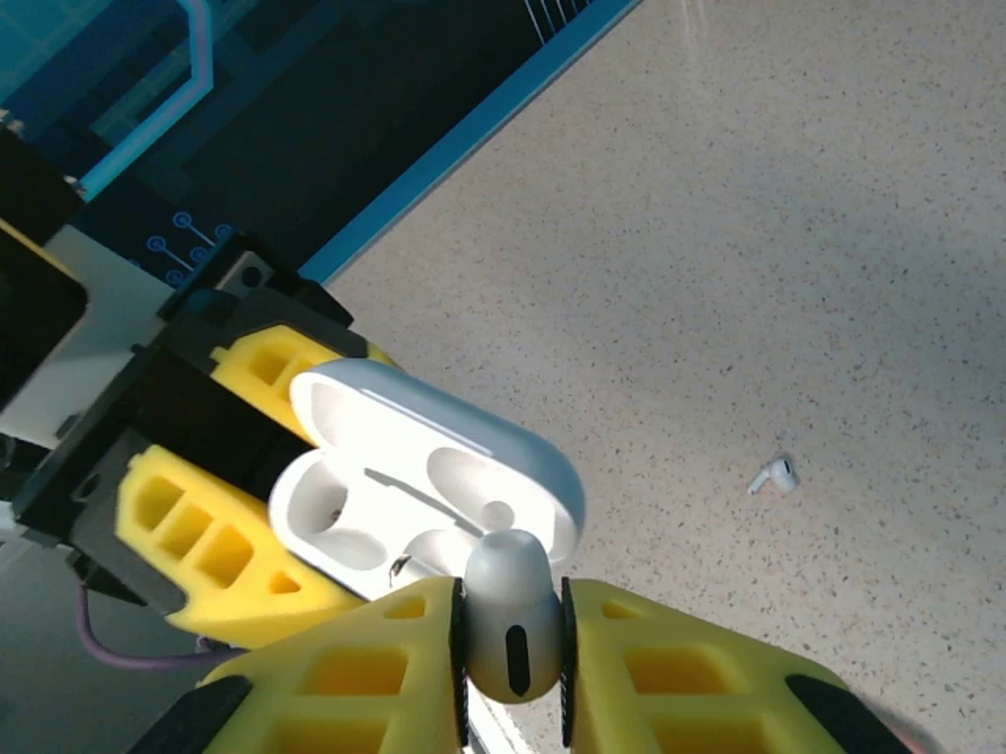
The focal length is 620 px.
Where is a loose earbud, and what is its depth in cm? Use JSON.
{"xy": [771, 473], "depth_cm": 41.3}
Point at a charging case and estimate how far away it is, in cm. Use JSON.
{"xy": [412, 473], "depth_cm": 11.0}
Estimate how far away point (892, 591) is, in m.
0.36
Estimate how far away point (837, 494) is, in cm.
39.9
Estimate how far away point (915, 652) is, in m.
0.35
